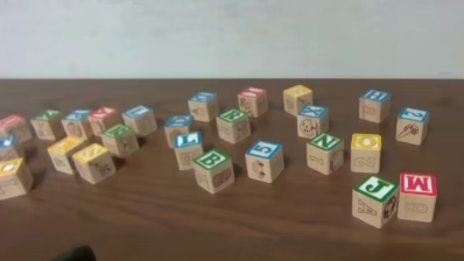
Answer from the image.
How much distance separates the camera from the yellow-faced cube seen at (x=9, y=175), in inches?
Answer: approximately 15.6 inches
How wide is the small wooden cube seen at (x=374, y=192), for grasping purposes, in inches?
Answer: approximately 1.6 inches
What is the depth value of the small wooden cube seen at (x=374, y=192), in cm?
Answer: approximately 32.5 centimetres
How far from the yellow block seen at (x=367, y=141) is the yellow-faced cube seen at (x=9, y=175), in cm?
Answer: approximately 37.8 centimetres
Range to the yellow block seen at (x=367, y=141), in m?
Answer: approximately 0.394 metres
